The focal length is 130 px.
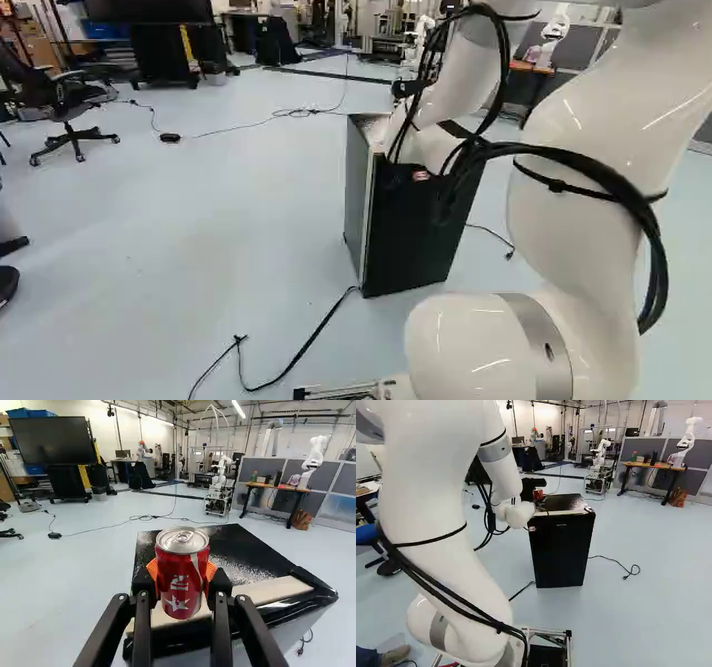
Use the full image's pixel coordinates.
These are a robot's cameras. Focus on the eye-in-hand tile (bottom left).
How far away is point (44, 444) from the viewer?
2628mm

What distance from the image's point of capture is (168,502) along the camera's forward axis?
3.822m

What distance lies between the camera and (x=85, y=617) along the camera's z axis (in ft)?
3.218

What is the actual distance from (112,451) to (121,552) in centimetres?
621.5

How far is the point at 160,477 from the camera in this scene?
7947 mm

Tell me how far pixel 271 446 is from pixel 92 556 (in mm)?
4274

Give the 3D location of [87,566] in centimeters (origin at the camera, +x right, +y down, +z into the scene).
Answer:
(-105.4, 29.8, 146.6)

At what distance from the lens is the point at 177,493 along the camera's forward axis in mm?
4734

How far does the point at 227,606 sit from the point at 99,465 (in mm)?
4922

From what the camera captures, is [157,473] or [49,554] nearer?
[49,554]

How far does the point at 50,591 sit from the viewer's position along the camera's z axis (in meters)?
1.170

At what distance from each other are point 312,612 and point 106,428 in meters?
7.560

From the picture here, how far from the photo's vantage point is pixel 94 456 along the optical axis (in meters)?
2.877

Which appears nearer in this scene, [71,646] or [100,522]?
[71,646]

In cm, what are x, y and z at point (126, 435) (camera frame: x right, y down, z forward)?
(-253.1, -472.7, 594.5)

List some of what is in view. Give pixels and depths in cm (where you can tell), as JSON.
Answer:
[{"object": "wooden-topped table", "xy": [275, 485], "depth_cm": 247.5}, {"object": "upright red drink can", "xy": [179, 586]}, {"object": "large screen", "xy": [52, 439], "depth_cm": 262.3}]

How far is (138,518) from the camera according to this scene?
2731 millimetres

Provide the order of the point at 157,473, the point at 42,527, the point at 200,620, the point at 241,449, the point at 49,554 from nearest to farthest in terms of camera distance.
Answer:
the point at 200,620, the point at 49,554, the point at 42,527, the point at 241,449, the point at 157,473
